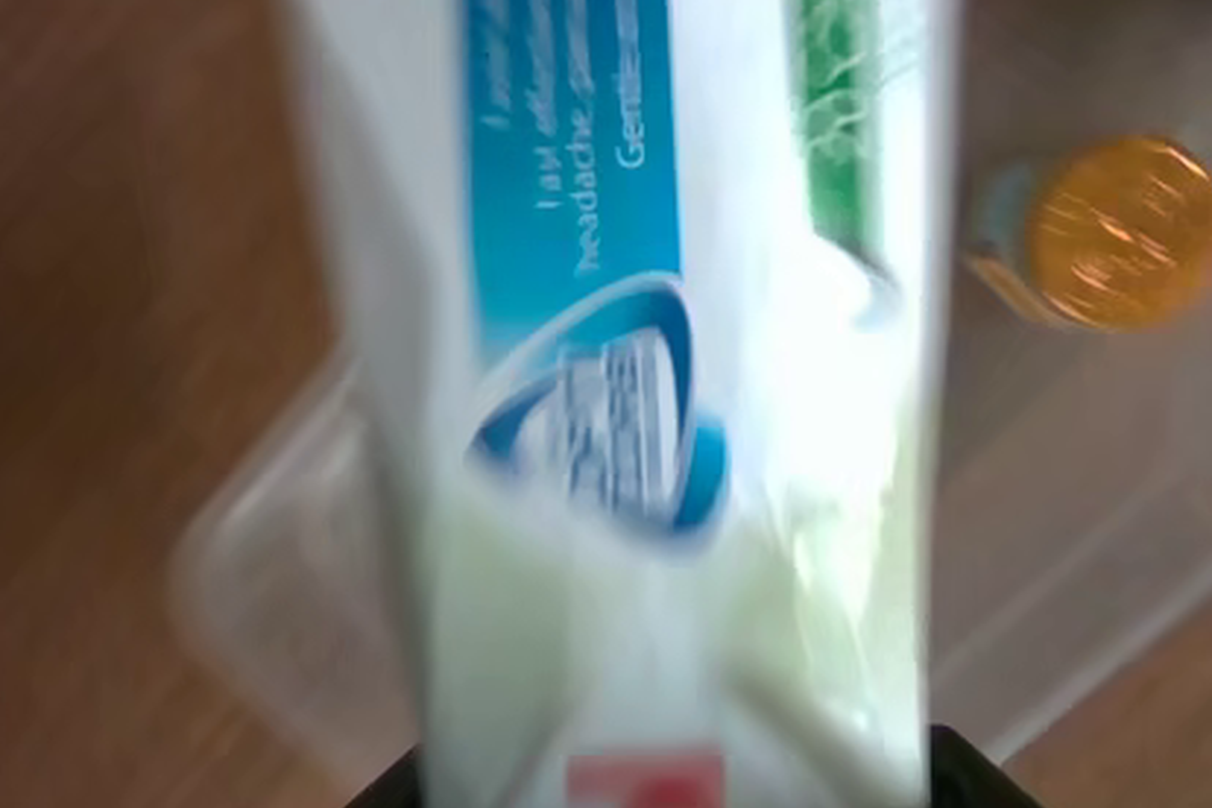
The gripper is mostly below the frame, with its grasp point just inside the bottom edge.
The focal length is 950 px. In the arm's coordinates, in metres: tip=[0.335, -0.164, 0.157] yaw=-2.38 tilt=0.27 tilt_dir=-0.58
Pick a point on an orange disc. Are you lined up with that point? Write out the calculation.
Orange disc: pixel (1122, 229)
Where the gripper would land: (737, 448)
Gap right in the image ≈ 0.079 m
Gap up in the image ≈ 0.057 m
Image right, in the arm's axes = (cos(yaw), sin(yaw)) = (cos(-2.38), sin(-2.38)) = (-0.724, -0.690)
Image up, in the arm's axes = (-sin(yaw), cos(yaw)) = (0.690, -0.724)
Move = gap right × image right + gap up × image up = 0.079 × (-0.724, -0.690) + 0.057 × (0.690, -0.724) = (-0.018, -0.096) m
Target = tip + move = (0.335, -0.164) + (-0.018, -0.096) = (0.317, -0.260) m
Distance to move = √((-0.018)² + (-0.096)²) = 0.098 m
Lined up (within 0.02 m)? 0.098 ≥ 0.02, so no
